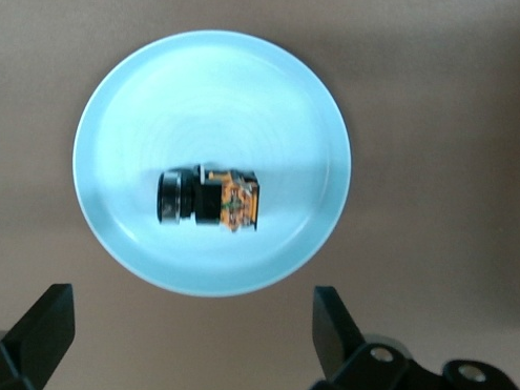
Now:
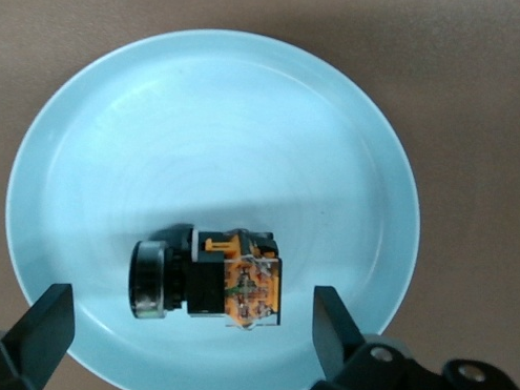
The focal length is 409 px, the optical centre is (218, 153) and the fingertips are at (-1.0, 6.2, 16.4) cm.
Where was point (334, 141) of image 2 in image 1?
[299, 111]
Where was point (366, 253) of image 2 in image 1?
[316, 189]
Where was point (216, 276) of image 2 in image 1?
[216, 195]
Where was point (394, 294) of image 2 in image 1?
[332, 218]
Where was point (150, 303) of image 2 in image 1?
[171, 211]
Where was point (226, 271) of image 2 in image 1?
[222, 191]
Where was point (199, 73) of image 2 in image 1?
[209, 59]
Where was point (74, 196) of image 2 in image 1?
[117, 140]
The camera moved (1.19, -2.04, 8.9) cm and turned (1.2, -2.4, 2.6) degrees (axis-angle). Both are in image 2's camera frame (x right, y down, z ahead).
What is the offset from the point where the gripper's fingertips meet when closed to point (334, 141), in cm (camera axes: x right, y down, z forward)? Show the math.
Same point in image 1: (299, 111)
Lens distortion: small
With the camera's turn undone = (299, 111) rotated by (-1.2, 2.4, -2.6) degrees = (315, 115)
Parallax in y = 115 - 141 = -26 px
Pixels from centre = 115 - 153 = -38 px
Depth = (focal length * move down - pixels from centre * move ahead) / parallax = (409 * (-2.04) - (-38) * 8.9) / (-26) = (-834.36 - (-338.2)) / (-26) = -496.16 / (-26) = 19.1 cm
Right of the camera = (x - centre x) * depth / focal length = (334 - 218) * 19.1 / 409 = 5.4 cm
Down from the camera = (y - centre y) * depth / focal length = (141 - 153) * 19.1 / 409 = -0.6 cm
From the fingertips = (right, down, depth) - fingertips = (5.4, -0.6, 19.1) - (-1.0, 6.2, 16.4) = (6.4, -6.8, 2.7) cm
Would the fingertips close on that exact spot? no
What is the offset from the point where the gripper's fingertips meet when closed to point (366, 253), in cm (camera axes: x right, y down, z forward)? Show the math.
Same point in image 1: (316, 189)
Lens distortion: small
With the camera's turn undone = (316, 189) rotated by (-1.2, 2.4, -2.6) degrees = (336, 193)
Parallax in y = 193 - 253 = -60 px
Pixels from centre = 193 - 153 = 40 px
Depth = (focal length * move down - pixels from centre * move ahead) / parallax = (409 * (-2.04) - 40 * 8.9) / (-60) = (-834.36 - 356) / (-60) = -1190.36 / (-60) = 19.8 cm
Right of the camera = (x - centre x) * depth / focal length = (366 - 218) * 19.8 / 409 = 7.2 cm
Down from the camera = (y - centre y) * depth / focal length = (253 - 153) * 19.8 / 409 = 4.8 cm
From the fingertips = (right, down, depth) - fingertips = (7.2, 4.8, 19.8) - (-1.0, 6.2, 16.4) = (8.2, -1.4, 3.4) cm
Would the fingertips close on that exact spot? no
